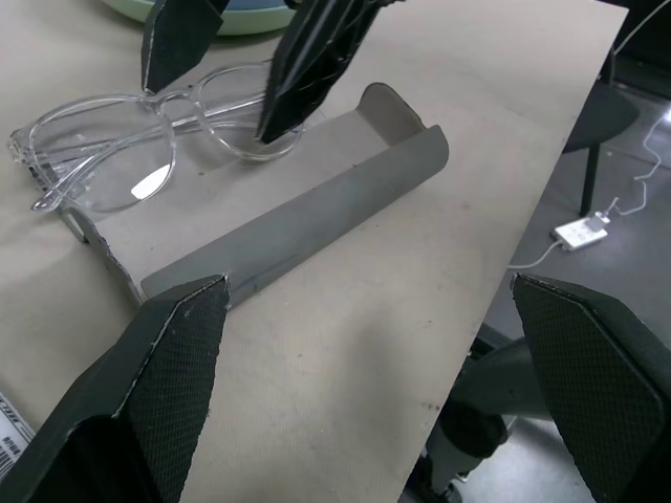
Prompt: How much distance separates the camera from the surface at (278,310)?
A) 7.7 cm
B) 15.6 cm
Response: B

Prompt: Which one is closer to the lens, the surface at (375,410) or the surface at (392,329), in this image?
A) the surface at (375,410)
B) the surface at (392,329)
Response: A

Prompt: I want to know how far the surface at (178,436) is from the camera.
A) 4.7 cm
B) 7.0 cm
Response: B

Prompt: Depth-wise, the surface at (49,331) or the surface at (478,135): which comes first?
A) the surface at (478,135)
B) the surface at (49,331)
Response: B

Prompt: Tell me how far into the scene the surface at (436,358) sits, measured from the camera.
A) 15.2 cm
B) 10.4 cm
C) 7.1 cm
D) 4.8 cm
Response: A

